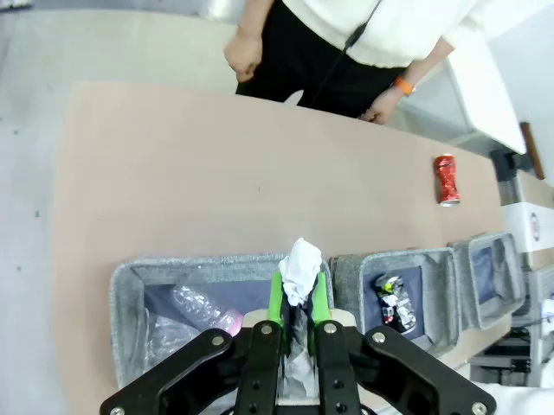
(1) i need the depth for the crumpled white paper wad @ x=302, y=264
Answer in mm. Leave out the unit.
Solution: 131
(2) please estimate depth for the point at x=80, y=117
Answer in mm. Leave out the unit.
Solution: 392
(3) Tell me the distance from the camera to the point at x=499, y=330. Answer in mm. Leave out the unit.
Solution: 765
